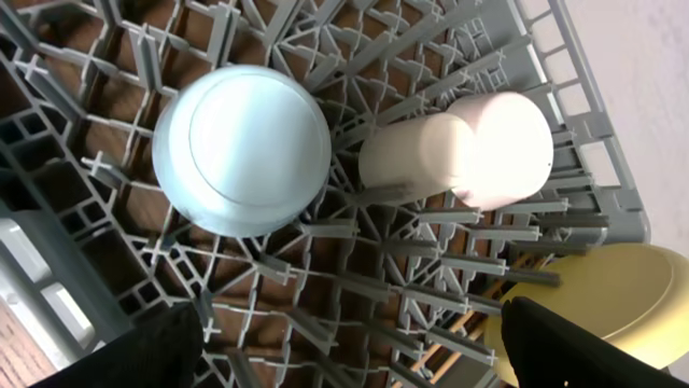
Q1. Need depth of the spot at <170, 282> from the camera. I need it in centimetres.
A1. around 26.4 cm

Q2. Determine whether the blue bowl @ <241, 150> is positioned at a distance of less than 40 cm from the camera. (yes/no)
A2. yes

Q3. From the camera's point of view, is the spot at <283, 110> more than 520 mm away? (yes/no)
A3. no

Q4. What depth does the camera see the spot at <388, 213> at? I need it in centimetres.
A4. around 33.8 cm

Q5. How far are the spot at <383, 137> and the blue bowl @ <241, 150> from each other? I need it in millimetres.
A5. around 135 mm

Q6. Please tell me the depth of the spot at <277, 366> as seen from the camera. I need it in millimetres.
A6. around 292 mm

